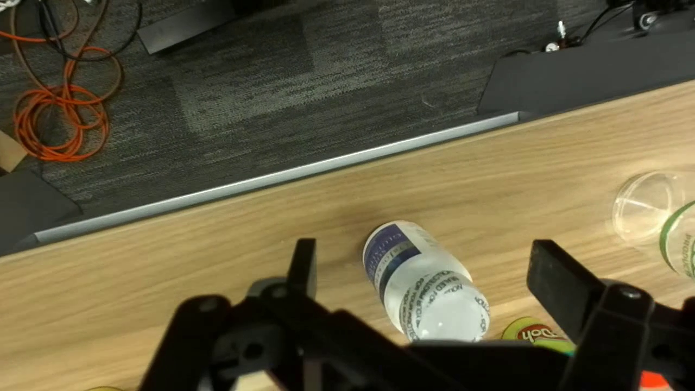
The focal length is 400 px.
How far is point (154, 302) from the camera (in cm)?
23.8
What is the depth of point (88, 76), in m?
1.148
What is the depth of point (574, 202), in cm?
27.3
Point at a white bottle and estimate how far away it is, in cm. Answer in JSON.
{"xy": [435, 303], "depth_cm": 17.4}
